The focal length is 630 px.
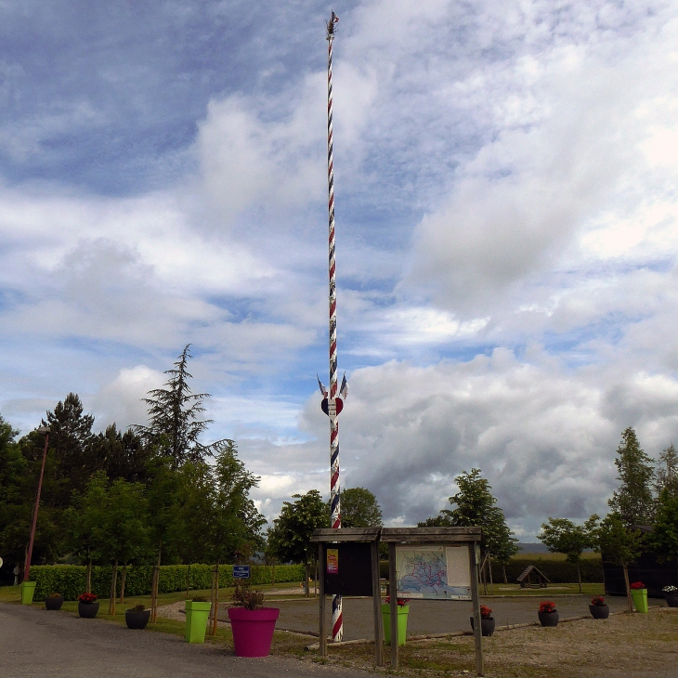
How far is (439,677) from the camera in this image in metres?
10.6

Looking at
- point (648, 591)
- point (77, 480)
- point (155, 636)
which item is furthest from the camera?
point (77, 480)

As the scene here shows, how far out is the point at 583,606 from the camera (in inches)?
1088

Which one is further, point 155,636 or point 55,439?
point 55,439

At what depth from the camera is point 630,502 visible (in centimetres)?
5506

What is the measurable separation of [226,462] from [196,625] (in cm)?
409

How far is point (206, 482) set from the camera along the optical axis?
17.5 m

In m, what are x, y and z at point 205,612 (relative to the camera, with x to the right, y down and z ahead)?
(-3.19, 6.54, 15.11)

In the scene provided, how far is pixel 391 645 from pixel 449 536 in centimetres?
224

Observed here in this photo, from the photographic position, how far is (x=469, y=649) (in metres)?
13.9

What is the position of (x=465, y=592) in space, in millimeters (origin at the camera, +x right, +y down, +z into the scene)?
(2399, 4789, 11953)

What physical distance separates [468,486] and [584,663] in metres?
31.5

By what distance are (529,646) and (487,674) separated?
14.7ft

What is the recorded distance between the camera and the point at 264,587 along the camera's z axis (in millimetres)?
47844

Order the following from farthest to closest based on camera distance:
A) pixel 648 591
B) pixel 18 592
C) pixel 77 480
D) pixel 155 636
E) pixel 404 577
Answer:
pixel 77 480, pixel 18 592, pixel 648 591, pixel 155 636, pixel 404 577

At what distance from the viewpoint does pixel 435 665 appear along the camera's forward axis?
11.8 metres

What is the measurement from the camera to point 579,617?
22.0 metres

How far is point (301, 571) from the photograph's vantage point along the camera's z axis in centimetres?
5838

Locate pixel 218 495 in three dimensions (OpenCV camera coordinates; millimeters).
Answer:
(-3219, 4189, 16906)

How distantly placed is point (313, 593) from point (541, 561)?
21.0 m

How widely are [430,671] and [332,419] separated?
21.6 ft

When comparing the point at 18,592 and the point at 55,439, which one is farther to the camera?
the point at 55,439

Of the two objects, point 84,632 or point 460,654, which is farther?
point 84,632
